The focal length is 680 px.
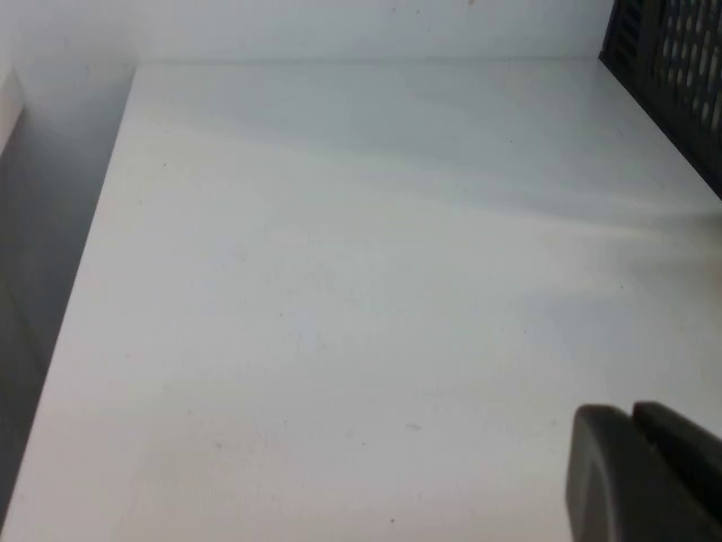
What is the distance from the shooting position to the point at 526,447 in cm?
29.1

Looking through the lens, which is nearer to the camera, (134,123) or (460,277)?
(460,277)

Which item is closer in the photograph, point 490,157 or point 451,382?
point 451,382

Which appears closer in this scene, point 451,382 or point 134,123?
point 451,382

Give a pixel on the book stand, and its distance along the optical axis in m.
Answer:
[670,80], 0.485 m

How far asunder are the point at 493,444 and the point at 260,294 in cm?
14.2

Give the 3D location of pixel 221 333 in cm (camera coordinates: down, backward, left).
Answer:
(2.6, -33.4, 6.6)

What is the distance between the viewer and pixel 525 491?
0.275 metres

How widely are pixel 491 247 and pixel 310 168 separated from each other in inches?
5.26

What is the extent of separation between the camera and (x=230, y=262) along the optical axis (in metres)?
0.375

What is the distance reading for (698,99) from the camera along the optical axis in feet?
1.490

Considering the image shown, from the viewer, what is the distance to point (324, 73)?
554mm

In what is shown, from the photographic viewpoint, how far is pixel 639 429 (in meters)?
0.099

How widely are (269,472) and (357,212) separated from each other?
18.5cm

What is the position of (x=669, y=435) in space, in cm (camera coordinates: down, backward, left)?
(2.2, -9.7, -4.4)

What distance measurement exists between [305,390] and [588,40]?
0.434m

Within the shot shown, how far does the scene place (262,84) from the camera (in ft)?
1.762

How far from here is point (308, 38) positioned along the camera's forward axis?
552 millimetres
